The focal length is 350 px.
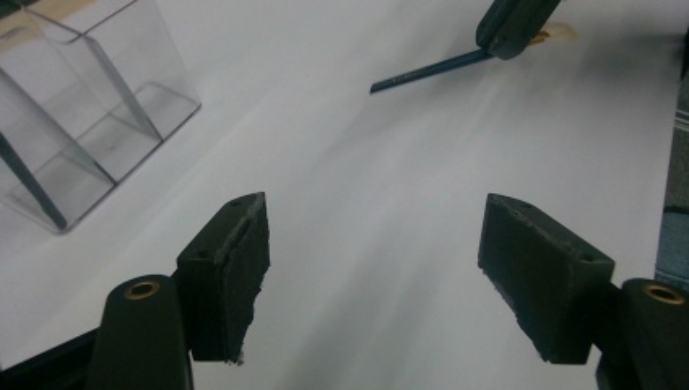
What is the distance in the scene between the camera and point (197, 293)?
0.069 metres

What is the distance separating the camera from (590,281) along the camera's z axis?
0.067m

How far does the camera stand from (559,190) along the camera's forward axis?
0.223m

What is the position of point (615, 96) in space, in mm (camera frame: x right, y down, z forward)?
(205, -75, 265)

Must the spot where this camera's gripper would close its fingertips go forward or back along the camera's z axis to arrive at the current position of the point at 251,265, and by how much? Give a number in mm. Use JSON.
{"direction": "back", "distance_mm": 29}

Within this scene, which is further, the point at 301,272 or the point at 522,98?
the point at 522,98

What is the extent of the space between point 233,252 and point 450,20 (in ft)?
1.051

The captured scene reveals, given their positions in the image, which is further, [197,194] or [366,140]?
[366,140]

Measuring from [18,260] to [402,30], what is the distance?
1.052 ft

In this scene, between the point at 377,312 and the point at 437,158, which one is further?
the point at 437,158

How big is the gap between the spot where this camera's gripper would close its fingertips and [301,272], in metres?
0.097

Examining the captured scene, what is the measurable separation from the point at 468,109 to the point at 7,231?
1.023 ft

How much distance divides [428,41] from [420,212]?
168mm

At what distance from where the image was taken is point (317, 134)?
9.81 inches

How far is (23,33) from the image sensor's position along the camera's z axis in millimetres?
194

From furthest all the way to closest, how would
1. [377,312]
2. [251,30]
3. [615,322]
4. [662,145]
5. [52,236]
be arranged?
[251,30] → [662,145] → [52,236] → [377,312] → [615,322]

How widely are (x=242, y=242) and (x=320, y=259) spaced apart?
12.5cm

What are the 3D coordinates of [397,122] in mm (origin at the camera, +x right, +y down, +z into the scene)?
(38, -52, 254)

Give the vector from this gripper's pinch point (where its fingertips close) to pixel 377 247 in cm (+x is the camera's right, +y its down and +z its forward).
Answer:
(1.0, 2.3, 9.1)

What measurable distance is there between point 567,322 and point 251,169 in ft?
0.657

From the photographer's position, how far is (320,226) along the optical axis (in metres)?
0.212

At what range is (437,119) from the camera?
25.5 centimetres

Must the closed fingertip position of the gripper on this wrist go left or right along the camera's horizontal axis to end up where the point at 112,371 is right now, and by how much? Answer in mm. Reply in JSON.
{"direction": "left", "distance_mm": 42}

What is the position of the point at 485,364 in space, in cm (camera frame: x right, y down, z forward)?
(6.9, 8.3, 17.2)

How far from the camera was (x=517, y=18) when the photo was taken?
198 mm

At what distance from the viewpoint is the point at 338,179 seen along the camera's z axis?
9.02 inches

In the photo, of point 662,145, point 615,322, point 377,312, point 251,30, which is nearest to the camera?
point 615,322
